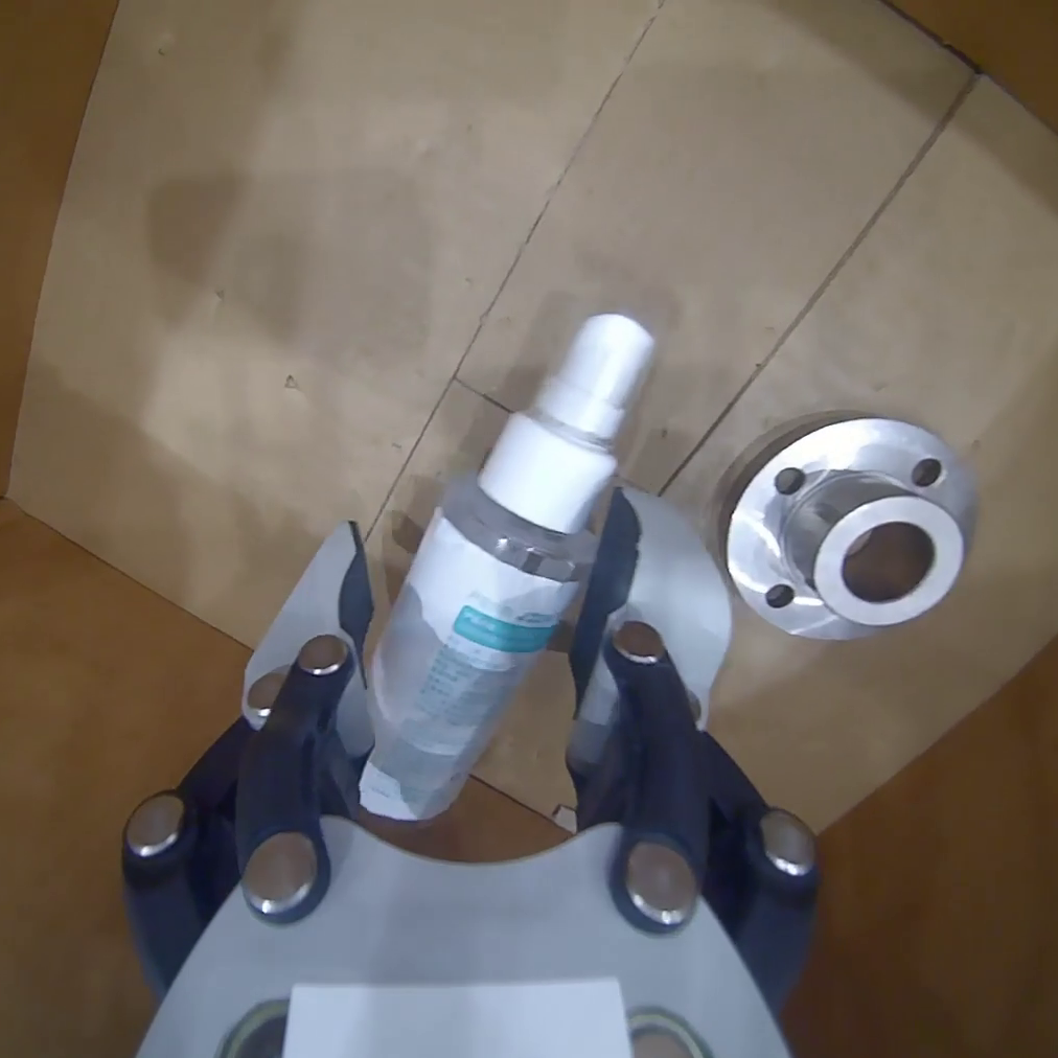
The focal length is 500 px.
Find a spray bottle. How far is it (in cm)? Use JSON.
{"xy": [507, 550], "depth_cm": 9.9}
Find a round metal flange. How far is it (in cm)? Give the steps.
Location: (847, 534)
Opposite edges: (817, 427), (885, 626)
Apparent span = sqrt((885 - 817)^2 + (626 - 427)^2) = 210 px
Actual span: about 4.6 cm
Distance = focal length * actual span / apparent span = 500 * 4.6 / 210 = 11.0 cm
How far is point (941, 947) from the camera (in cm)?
10.7
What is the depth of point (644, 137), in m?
0.10
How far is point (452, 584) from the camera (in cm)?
10.3
